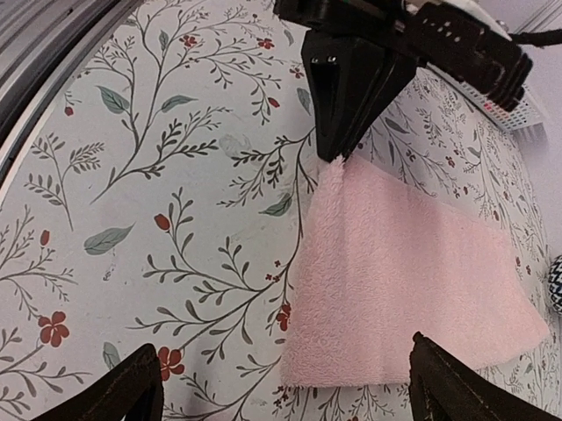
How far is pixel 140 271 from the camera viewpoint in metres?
0.14

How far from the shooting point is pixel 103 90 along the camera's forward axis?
174 mm

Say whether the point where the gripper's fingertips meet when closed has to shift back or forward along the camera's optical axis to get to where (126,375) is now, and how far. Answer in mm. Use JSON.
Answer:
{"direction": "back", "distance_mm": 23}

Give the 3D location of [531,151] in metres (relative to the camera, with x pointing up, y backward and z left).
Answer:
(0.121, -0.472, -0.525)

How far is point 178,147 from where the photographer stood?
183 mm

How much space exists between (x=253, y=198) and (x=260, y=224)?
0.02m

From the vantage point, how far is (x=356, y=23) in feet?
0.41

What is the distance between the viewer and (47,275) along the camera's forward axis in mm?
122

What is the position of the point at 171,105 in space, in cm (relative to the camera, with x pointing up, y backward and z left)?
(7.2, -19.3, 7.8)

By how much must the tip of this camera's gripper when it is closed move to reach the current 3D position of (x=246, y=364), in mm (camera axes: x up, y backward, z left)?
(-33, -55, 21)

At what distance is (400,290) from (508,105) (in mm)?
147

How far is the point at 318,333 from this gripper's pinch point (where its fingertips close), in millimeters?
66

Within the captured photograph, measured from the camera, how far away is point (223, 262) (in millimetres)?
167

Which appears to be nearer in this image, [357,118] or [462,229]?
[357,118]

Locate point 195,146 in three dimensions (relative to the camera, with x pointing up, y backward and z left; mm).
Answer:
(41, -188, 57)

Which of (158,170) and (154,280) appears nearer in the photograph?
(154,280)

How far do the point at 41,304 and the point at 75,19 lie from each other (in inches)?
9.32

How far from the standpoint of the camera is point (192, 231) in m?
0.17

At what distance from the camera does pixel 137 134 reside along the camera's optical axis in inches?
6.84

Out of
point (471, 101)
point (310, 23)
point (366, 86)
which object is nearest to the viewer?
point (310, 23)

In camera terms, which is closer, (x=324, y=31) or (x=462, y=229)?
(x=324, y=31)

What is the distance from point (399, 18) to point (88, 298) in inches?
8.71

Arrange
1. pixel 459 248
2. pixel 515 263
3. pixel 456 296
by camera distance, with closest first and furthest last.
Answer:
pixel 456 296 < pixel 459 248 < pixel 515 263

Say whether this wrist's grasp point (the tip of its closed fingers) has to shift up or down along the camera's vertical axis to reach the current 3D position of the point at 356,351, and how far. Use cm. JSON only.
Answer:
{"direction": "down", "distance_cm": 3.2}

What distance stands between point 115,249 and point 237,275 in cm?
7.0

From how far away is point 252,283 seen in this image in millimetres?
169

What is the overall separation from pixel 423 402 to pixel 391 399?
0.12 metres
